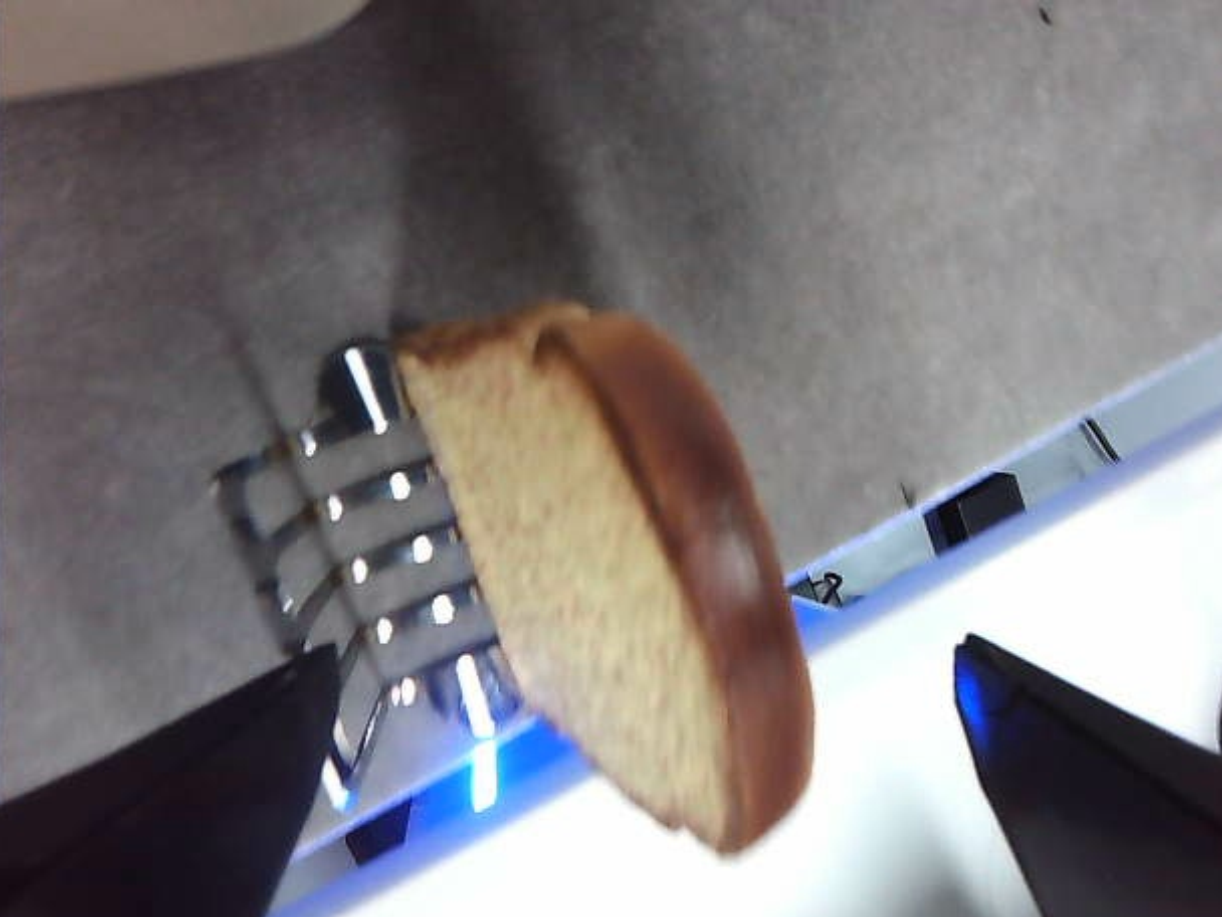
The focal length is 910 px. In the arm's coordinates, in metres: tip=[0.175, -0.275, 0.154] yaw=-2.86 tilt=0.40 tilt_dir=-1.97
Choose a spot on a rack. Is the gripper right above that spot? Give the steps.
Rack: pixel (334, 503)
Going straight down, the gripper lands at: (594, 616)
Gap right in the picture ≈ -0.053 m
Gap up in the picture ≈ 0.015 m
Picture right, in the arm's axes = (cos(yaw), sin(yaw)) = (cos(-2.86), sin(-2.86)) = (-0.961, -0.278)
Picture up, in the arm's axes = (-sin(yaw), cos(yaw)) = (0.278, -0.961)
Move = gap right * picture right + gap up * picture up = -0.053 * (-0.961, -0.278) + 0.015 * (0.278, -0.961) = (0.055, 0.000) m
New position = tip + move = (0.175, -0.275) + (0.055, 0.000) = (0.230, -0.275) m
Length of the move = sqrt(0.055^2 + 0.000^2) = 0.055 m
Lined up (within 0.02 m)? 0.055 >= 0.02, so no
